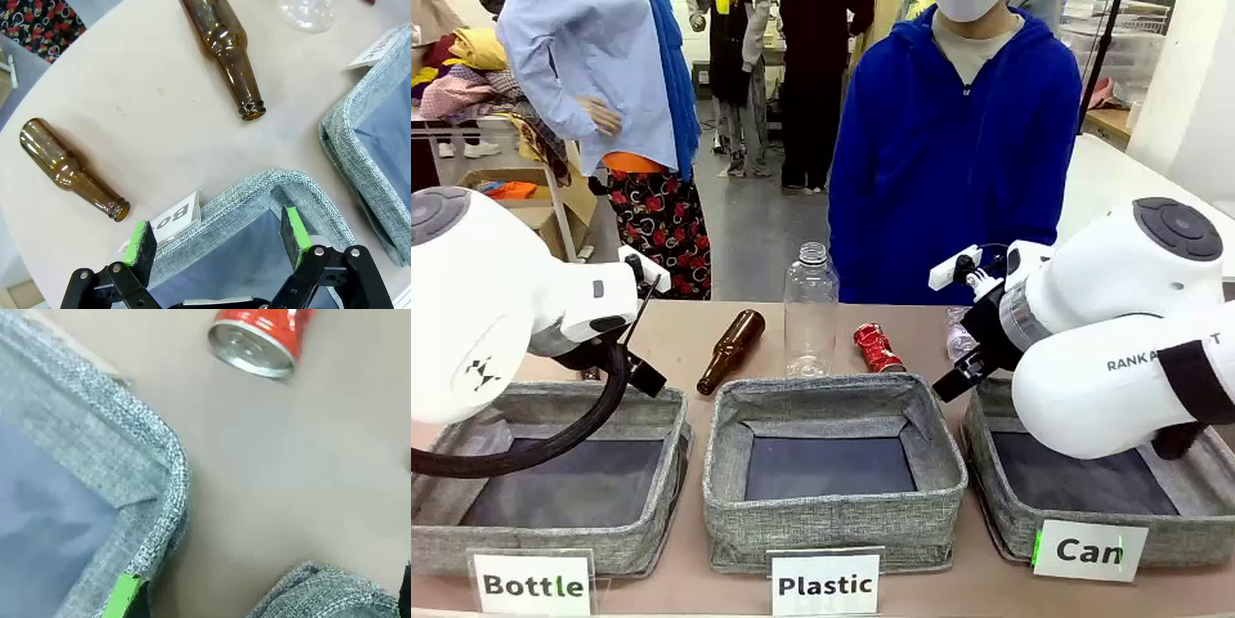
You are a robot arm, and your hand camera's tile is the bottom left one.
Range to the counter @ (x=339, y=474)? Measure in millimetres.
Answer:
Looks like 267 mm.
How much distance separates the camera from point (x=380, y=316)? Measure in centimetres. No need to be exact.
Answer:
The camera is 28 cm from point (x=380, y=316).
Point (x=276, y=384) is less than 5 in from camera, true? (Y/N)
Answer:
N
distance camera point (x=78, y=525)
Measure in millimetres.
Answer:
Its depth is about 252 mm.
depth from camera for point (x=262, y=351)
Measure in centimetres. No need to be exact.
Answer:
Its depth is about 25 cm.
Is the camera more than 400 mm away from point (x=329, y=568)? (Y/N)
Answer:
N
